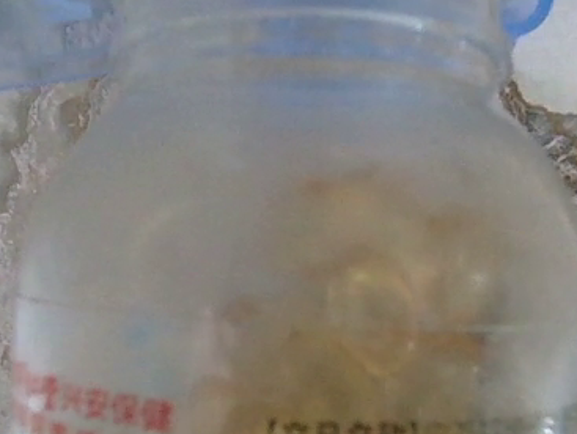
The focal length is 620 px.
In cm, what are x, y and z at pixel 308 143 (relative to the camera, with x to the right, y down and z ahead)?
(0.2, -0.6, 5.5)

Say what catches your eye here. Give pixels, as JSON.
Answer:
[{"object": "clear pill bottle", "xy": [308, 354]}]

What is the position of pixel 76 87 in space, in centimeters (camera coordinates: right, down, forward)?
(-4.2, -2.6, 12.3)

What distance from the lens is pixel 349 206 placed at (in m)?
0.051

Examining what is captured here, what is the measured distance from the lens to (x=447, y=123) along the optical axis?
2.40 inches

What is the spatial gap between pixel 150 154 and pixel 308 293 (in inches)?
0.81

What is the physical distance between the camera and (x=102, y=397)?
1.90 inches

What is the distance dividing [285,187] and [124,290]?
0.016 m

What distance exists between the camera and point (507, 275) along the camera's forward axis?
5.3 cm

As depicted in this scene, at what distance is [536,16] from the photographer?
87mm

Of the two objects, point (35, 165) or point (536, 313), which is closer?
point (536, 313)

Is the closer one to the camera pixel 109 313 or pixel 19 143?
pixel 109 313

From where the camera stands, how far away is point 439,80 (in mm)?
64

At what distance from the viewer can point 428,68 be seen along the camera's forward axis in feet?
0.209

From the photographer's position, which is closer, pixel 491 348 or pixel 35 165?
pixel 491 348

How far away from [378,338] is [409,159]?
0.018m

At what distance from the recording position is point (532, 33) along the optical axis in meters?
0.088
